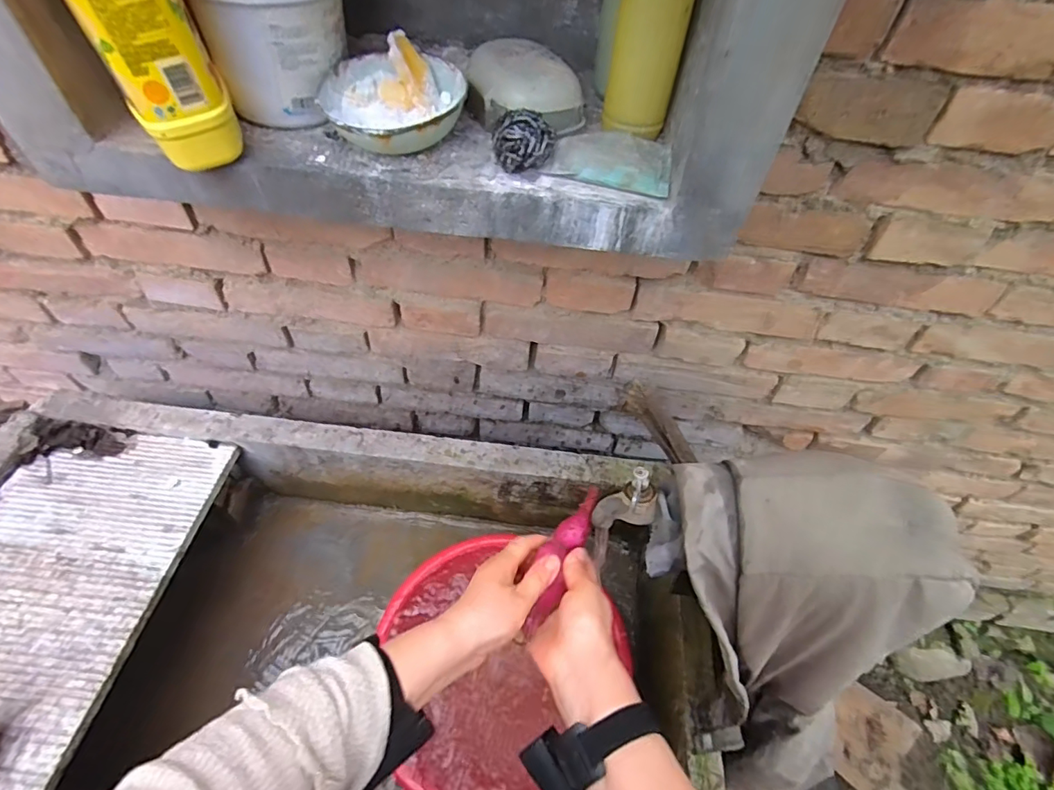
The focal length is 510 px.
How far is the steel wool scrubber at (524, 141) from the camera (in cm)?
43.7
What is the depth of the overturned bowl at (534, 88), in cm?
48.1
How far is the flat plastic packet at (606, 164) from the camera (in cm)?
45.1
